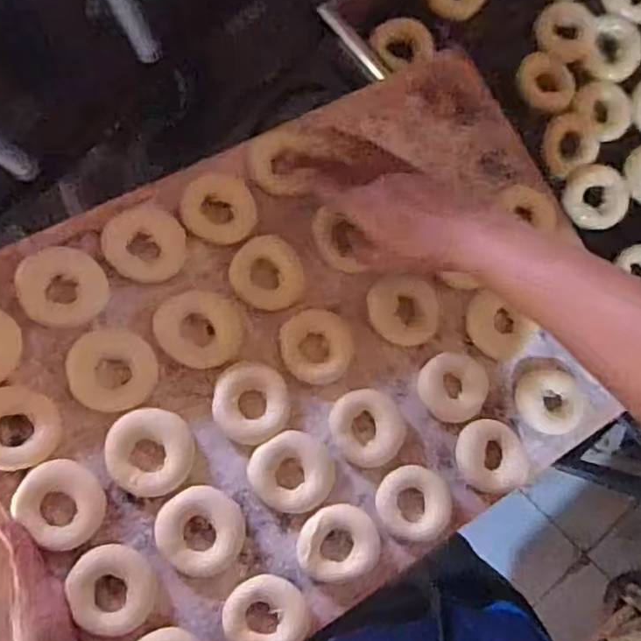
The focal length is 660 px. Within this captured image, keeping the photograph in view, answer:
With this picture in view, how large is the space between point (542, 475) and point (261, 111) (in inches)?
40.77

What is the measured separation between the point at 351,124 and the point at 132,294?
280mm

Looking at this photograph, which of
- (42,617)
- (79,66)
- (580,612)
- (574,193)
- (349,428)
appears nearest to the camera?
(42,617)

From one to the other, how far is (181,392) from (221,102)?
703mm

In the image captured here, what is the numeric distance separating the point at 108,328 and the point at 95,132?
0.538m

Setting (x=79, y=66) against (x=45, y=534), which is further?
(x=79, y=66)

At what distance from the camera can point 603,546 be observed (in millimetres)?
1481

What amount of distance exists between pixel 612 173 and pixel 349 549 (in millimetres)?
539

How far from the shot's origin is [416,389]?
0.621 m

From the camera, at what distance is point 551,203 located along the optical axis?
686mm

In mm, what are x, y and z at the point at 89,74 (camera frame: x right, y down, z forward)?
(-315, -333, 965)

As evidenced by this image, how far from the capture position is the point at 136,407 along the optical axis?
0.569 meters

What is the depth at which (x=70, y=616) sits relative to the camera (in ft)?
1.703

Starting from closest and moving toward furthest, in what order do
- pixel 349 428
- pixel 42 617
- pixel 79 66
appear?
pixel 42 617
pixel 349 428
pixel 79 66

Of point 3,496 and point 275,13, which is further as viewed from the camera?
point 275,13

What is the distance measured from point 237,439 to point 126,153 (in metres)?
0.666

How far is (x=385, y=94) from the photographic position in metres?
0.705

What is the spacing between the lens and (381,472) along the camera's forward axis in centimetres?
60.0

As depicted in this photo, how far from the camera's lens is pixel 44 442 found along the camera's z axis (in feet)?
1.814

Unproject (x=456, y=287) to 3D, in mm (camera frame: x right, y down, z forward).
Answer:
(132, -30, 637)

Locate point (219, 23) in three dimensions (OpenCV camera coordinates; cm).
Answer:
(-15.2, -44.9, 107.1)

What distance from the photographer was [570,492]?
4.972ft
